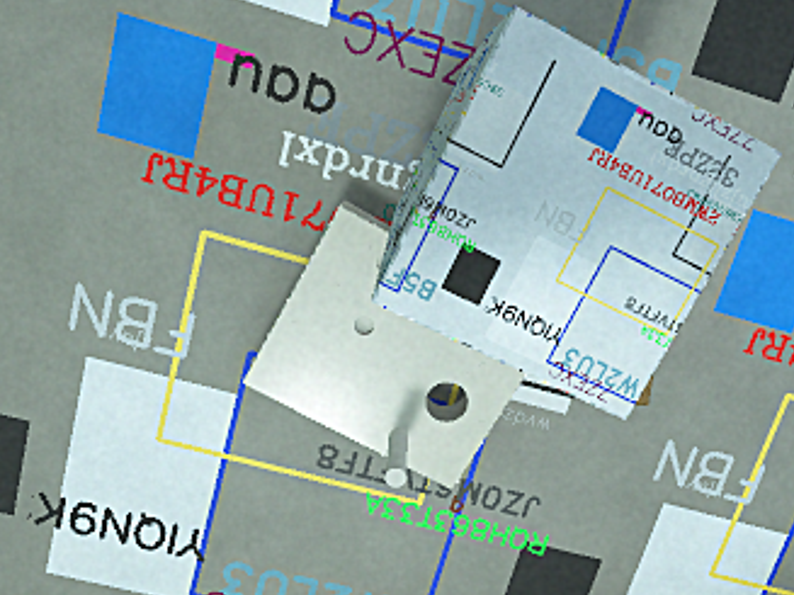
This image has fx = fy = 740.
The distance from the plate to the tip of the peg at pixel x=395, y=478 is 5 centimeters.
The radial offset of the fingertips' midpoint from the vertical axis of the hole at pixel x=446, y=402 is 5 centimeters.
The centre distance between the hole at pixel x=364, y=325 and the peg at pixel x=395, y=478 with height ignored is 6 centimeters.
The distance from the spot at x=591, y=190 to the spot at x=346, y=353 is 22 centimeters.
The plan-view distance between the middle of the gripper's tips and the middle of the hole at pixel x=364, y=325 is 4 centimeters.
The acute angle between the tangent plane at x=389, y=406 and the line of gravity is 90°.
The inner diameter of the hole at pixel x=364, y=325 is 1 centimeter.
